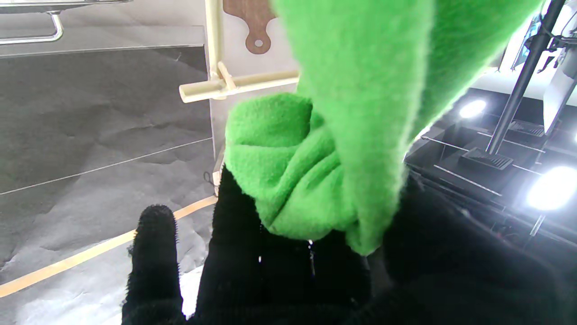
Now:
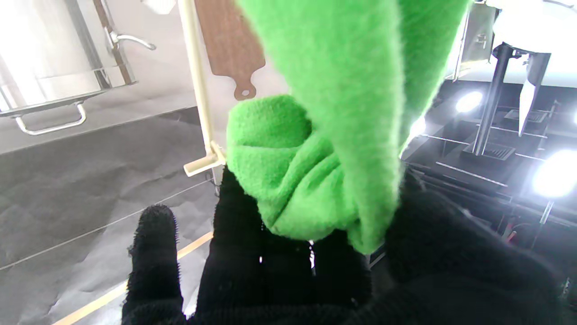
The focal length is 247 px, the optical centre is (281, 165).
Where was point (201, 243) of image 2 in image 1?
[191, 211]
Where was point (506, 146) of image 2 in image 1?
[505, 156]
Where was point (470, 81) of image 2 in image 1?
[477, 89]
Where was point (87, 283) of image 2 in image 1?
[52, 240]
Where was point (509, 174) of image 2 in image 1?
[504, 184]
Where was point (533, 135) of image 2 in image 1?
[531, 148]
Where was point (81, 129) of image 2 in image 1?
[55, 47]
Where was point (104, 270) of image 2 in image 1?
[74, 226]
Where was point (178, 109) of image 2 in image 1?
[179, 45]
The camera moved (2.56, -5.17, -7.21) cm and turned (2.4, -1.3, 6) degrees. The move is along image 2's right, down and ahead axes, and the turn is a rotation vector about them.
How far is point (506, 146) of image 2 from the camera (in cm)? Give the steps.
Same point in image 1: (505, 156)
Lens distortion: small
With the camera's turn undone = (505, 156) rotated by (-2.4, 1.3, -6) degrees = (513, 142)
Disparity in x = 513 - 506 = 7 px, too small to triangulate
Depth by eye ~ 362.7 cm
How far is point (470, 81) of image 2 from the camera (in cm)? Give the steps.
Same point in image 1: (477, 89)
Lens distortion: small
With the camera's turn undone = (477, 89) rotated by (-2.4, 1.3, -6) degrees = (475, 79)
Disparity in x = 475 - 470 = 5 px, too small to triangulate
Depth by eye ~ 462.5 cm
